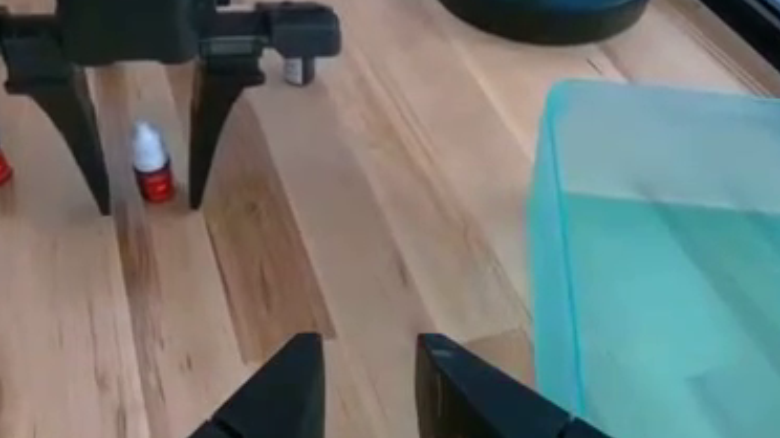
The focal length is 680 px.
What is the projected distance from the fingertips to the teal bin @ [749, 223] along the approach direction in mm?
232
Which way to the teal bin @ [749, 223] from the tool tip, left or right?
right
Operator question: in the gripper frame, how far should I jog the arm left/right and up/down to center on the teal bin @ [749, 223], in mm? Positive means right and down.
(213, 56)
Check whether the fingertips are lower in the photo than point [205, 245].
yes
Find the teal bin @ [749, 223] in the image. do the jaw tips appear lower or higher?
lower
